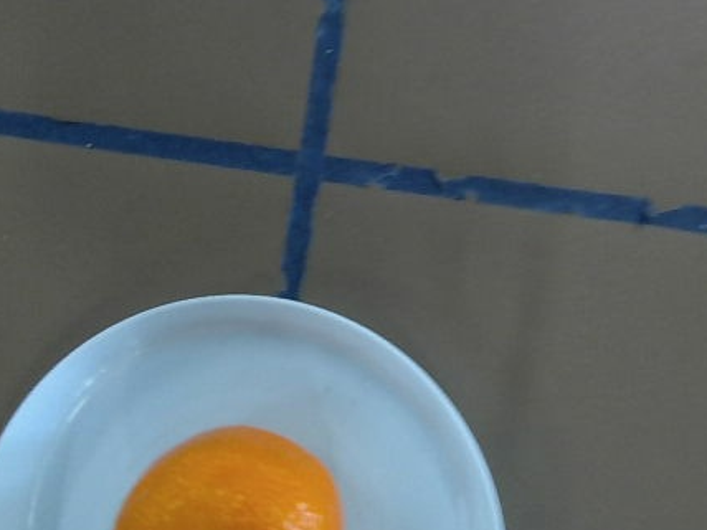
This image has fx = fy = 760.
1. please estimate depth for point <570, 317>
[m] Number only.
0.292
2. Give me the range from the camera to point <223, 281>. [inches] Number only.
12.1
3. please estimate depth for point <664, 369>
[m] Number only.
0.289
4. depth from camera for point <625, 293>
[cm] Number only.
29.0
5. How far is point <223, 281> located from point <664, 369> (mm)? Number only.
175
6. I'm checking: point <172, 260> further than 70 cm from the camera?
No
